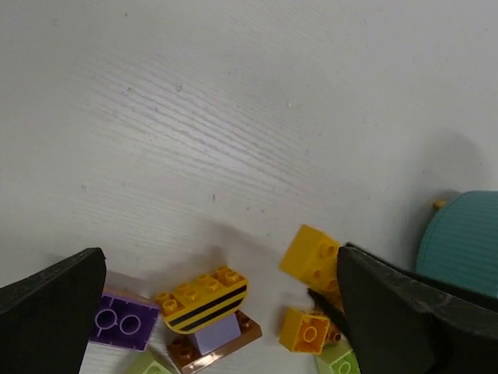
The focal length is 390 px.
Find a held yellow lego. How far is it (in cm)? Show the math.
Position in the image: (311, 256)
Opposite edges: (305, 283), (332, 237)
Apparent size = sqrt((332 - 305)^2 + (283 - 237)^2) = 53 px
Real size: about 3.1 cm
Distance = focal length * real size / apparent size = 390 * 3.1 / 53 = 22.8 cm
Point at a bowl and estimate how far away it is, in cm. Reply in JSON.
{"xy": [491, 243], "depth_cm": 32.2}
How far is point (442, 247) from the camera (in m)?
0.357
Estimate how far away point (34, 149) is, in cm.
22.8
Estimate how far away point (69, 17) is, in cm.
22.7
